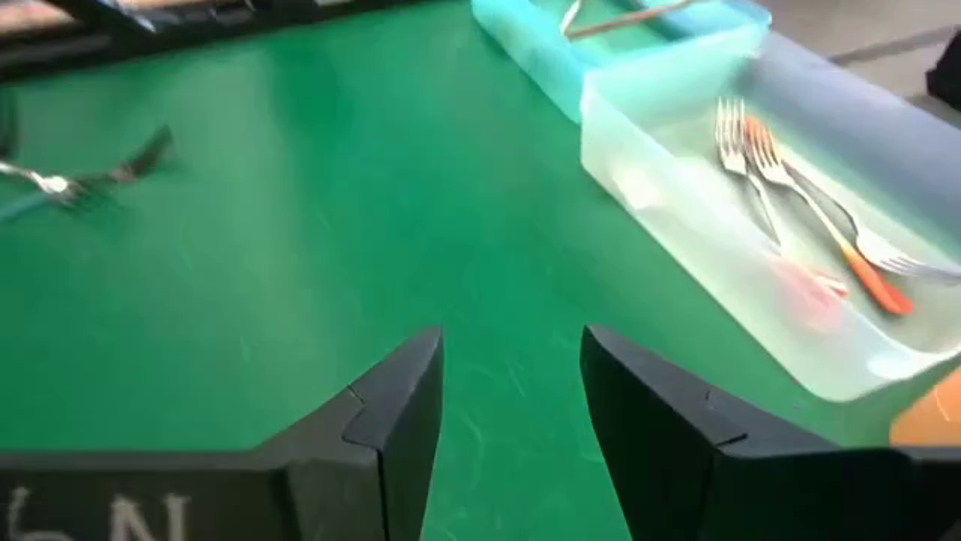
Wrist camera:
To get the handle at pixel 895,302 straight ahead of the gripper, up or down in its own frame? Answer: down
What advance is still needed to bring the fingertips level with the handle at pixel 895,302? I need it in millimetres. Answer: 174
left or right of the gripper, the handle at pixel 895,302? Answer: right
